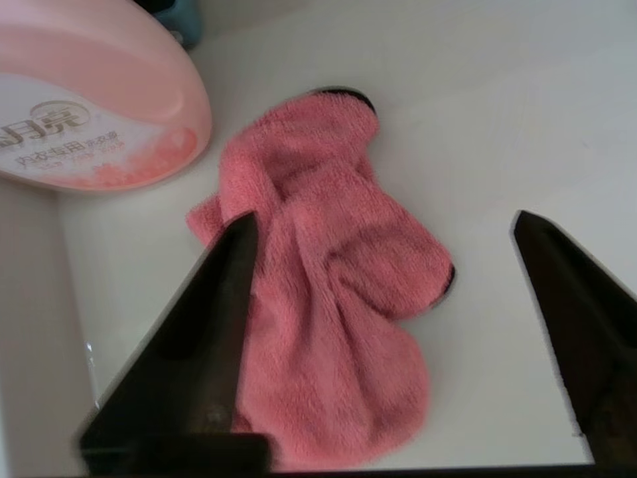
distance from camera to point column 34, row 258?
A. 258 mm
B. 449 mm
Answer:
A.
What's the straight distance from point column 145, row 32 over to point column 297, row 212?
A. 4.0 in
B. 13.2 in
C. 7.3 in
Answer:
A.
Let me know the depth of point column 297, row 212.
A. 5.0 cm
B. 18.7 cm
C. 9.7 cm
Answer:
B.
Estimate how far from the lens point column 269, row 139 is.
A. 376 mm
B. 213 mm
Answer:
B.
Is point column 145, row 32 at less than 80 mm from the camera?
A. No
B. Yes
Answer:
A.
